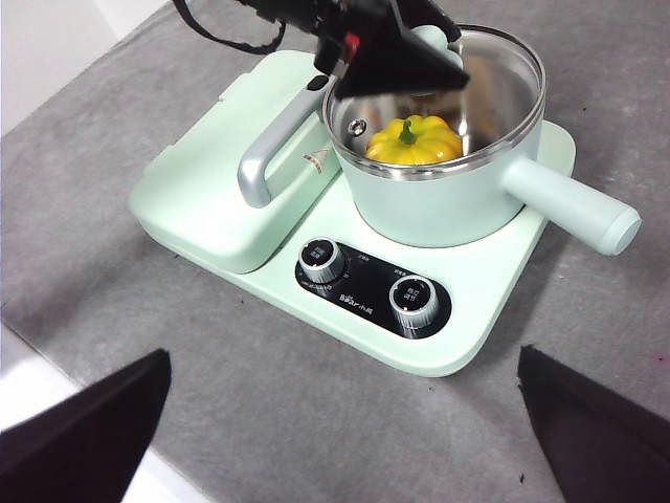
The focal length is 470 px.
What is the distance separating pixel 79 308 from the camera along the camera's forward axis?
0.504 meters

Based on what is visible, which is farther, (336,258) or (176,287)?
(176,287)

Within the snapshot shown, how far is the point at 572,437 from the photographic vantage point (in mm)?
97

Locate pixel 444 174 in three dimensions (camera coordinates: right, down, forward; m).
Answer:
(0.065, -0.049, 0.304)

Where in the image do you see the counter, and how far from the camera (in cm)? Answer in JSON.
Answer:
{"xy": [210, 367], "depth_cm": 42.3}

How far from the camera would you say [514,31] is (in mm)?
591

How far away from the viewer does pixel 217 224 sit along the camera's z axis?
398 millimetres

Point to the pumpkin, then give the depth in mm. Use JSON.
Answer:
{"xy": [416, 141], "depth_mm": 370}

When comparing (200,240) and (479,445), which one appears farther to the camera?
(200,240)

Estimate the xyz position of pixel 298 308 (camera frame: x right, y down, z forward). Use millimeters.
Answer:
(-35, 46, 370)

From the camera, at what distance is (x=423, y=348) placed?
32.4cm

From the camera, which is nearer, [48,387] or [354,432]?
[354,432]

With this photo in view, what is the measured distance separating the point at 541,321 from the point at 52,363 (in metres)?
0.459

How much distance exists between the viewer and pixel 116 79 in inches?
30.74

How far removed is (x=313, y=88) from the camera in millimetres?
408

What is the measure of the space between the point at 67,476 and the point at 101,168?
2.107ft

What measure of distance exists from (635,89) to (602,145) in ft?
0.284

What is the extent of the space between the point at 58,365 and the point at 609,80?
0.637 meters

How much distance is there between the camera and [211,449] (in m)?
0.378
